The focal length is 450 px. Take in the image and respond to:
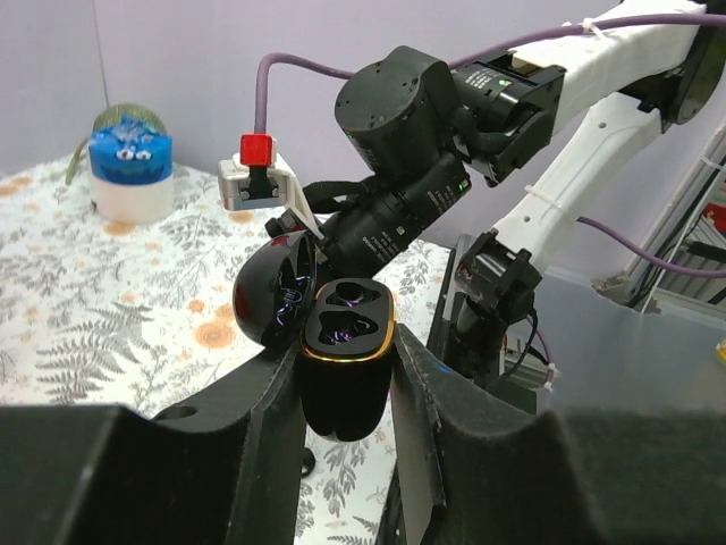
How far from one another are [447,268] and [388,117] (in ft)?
1.627

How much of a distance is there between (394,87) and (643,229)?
2.089 feet

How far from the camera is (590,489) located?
0.031m

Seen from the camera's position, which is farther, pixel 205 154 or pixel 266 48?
pixel 205 154

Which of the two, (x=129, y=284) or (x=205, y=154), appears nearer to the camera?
(x=129, y=284)

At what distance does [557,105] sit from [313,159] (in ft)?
1.790

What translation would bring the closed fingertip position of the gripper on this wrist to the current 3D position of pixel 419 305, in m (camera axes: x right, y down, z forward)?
(0.093, 0.023, 0.481)

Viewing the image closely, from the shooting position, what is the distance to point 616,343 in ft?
2.120

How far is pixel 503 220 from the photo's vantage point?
490 millimetres

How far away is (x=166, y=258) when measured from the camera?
610mm

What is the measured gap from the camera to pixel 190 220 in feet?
2.293

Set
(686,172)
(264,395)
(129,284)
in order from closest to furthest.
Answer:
(264,395) → (129,284) → (686,172)

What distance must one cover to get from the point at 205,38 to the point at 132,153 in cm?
29.1

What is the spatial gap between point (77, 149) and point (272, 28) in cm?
40.7

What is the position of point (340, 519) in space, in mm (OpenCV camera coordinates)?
(-11, 202, 368)

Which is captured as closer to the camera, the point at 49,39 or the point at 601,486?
the point at 601,486

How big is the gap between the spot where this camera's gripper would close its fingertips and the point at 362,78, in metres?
0.191

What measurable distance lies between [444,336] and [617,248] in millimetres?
388

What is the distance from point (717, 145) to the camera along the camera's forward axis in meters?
0.615

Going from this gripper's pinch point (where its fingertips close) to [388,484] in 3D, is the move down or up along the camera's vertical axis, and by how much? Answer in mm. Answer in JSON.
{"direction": "down", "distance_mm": 170}

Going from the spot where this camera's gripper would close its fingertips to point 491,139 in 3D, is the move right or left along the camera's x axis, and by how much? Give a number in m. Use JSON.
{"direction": "right", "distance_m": 0.097}

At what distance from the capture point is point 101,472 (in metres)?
0.031

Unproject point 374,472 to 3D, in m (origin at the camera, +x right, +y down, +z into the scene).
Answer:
(0.019, 0.180, 0.408)

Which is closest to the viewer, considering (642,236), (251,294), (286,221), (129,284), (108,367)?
(251,294)

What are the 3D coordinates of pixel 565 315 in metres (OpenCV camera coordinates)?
(0.326, 0.059, 0.684)

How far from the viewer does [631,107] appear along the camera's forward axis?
43.8 centimetres

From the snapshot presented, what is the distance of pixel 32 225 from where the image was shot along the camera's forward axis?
614mm
